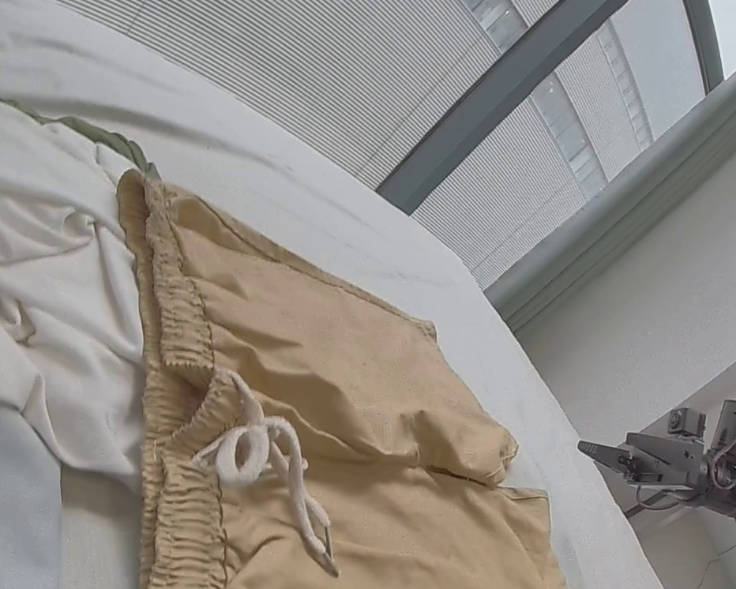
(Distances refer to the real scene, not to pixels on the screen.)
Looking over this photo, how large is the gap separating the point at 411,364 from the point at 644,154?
6.161ft

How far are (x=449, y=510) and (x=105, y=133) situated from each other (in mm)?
435

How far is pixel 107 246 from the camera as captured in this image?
0.187 m

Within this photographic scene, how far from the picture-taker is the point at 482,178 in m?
1.618

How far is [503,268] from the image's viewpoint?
196.6 cm

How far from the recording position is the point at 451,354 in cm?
63.8

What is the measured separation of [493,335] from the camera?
1059 mm

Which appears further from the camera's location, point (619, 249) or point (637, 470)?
point (619, 249)

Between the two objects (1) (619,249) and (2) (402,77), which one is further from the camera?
(1) (619,249)

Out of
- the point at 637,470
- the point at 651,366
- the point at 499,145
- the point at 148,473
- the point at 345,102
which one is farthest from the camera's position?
the point at 651,366

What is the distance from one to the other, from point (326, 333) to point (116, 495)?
0.845 ft

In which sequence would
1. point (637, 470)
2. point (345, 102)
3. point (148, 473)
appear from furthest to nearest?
point (345, 102) → point (637, 470) → point (148, 473)

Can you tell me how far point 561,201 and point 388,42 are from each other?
103.0cm

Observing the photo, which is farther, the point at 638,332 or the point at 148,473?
the point at 638,332

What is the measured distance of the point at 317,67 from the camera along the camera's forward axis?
1.222 m

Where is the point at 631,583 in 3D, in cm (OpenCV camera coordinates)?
(55.2, 52.1, 60.9)

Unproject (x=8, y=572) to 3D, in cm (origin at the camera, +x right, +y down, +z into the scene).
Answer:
(-12.0, 8.6, 8.1)

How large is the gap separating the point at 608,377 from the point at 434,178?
4.189 feet

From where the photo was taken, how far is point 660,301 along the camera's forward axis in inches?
72.46

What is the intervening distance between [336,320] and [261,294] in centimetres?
10.9

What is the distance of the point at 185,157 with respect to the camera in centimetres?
45.6

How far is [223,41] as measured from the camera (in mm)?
1055

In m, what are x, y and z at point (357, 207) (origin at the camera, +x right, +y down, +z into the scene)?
(-0.021, -0.194, 0.927)
